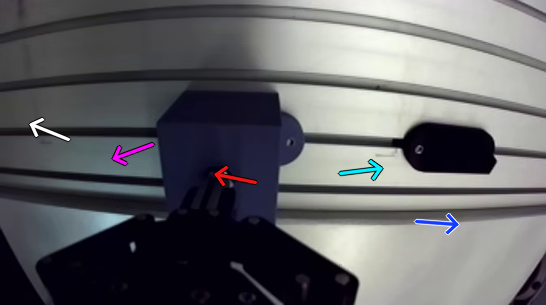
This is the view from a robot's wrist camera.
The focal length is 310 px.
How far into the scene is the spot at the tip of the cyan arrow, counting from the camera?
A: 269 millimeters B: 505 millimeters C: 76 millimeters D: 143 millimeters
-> A
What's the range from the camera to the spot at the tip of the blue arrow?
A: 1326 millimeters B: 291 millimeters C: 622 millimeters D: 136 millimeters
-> B
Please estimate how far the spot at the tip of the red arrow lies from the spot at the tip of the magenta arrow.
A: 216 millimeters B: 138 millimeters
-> B
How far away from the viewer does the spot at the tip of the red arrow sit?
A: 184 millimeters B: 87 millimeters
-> A
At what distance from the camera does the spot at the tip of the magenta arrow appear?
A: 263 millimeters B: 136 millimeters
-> A
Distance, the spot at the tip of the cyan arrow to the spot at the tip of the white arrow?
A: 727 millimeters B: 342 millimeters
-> B
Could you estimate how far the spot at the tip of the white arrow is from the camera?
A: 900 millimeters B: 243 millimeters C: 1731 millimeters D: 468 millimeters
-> B
